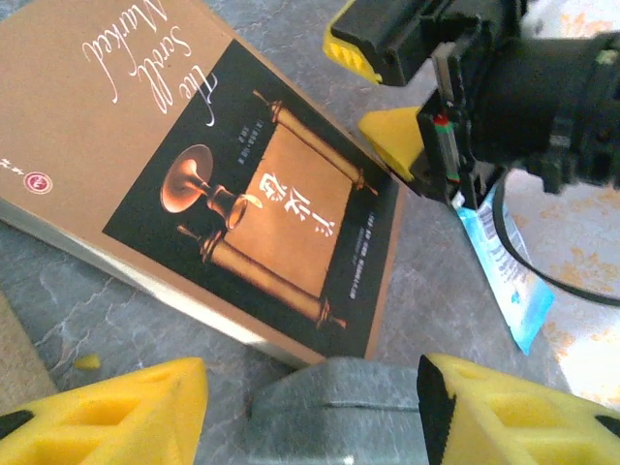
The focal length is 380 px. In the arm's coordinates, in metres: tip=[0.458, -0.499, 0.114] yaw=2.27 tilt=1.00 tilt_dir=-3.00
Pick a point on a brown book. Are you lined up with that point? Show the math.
Brown book: pixel (165, 157)
Spot straight below the gripper: (193, 373)
Offset right in the picture ≈ -0.021 m
Offset up in the picture ≈ 0.087 m
Picture right, in the arm's axes = (cos(yaw), sin(yaw)) = (cos(2.27), sin(2.27)) = (-0.644, 0.765)
Picture up, in the arm's axes = (-sin(yaw), cos(yaw)) = (-0.765, -0.644)
Move = offset right × picture right + offset up × picture up = -0.021 × (-0.644, 0.765) + 0.087 × (-0.765, -0.644) = (-0.053, -0.072) m
New position = tip + move = (0.458, -0.499) + (-0.053, -0.072) = (0.405, -0.571) m
Distance to move = √((-0.053)² + (-0.072)²) = 0.089 m
Lined up (within 0.02 m)? 0.089 ≥ 0.02, so no
